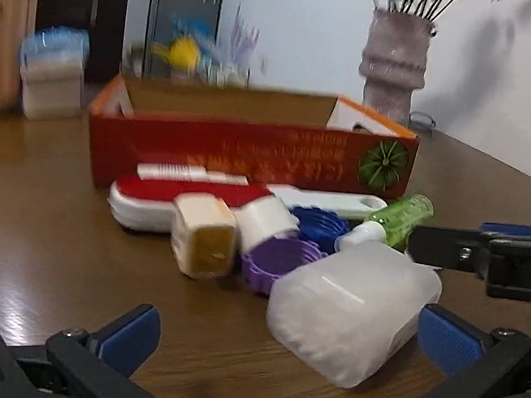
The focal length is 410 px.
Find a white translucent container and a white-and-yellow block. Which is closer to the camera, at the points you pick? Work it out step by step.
White translucent container: at (352, 313), depth ≈ 18.4 cm
White-and-yellow block: at (206, 242), depth ≈ 24.5 cm
Depths: 18.4 < 24.5
Closer: white translucent container
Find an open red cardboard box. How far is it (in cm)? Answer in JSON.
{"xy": [249, 156], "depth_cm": 37.3}
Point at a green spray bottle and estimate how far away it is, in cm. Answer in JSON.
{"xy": [401, 215], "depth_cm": 33.2}
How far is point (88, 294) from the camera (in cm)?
21.9
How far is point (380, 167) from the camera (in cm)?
41.8
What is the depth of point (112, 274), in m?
0.24
